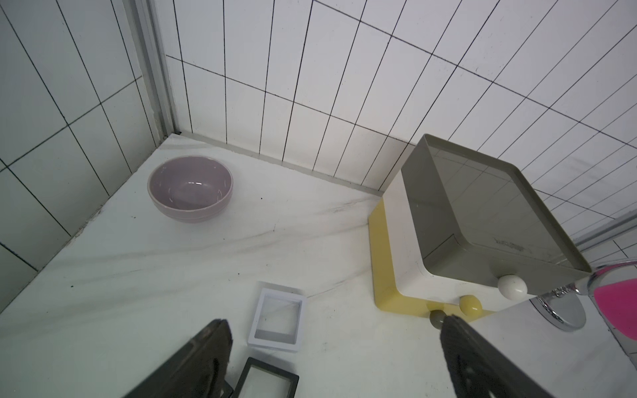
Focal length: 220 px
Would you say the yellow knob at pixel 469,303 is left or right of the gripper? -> Right, that's it.
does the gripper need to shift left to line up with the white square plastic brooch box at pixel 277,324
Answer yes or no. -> Yes
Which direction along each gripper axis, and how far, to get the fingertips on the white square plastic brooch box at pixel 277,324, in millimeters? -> Go 74 mm to the left, 209 mm down and 150 mm forward.
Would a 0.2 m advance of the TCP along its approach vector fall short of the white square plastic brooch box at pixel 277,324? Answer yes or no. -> No
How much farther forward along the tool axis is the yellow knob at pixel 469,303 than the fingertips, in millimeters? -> 156 mm along the approach axis.
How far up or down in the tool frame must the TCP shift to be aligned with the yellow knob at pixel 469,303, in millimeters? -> The TCP, moving up or down in the gripper's own frame to center on the yellow knob at pixel 469,303, needs to go 176 mm down.
